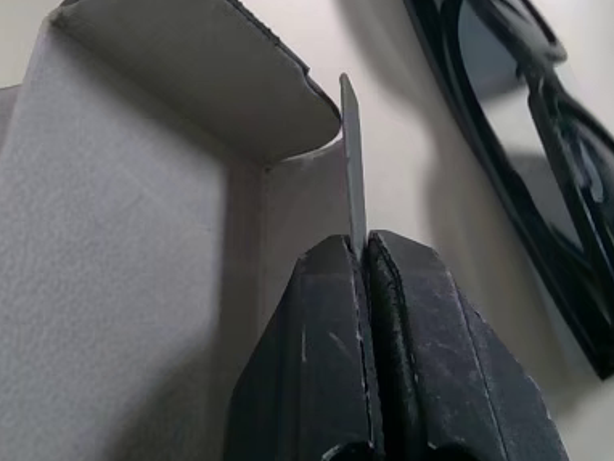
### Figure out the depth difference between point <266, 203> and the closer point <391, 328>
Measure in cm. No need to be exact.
6

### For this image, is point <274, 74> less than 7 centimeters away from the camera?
no

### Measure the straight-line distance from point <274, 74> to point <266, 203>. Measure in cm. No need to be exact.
3

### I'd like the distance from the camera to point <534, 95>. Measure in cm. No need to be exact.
15

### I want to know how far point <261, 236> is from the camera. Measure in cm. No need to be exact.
13

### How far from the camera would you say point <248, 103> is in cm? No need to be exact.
12

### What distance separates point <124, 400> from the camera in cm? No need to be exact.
9

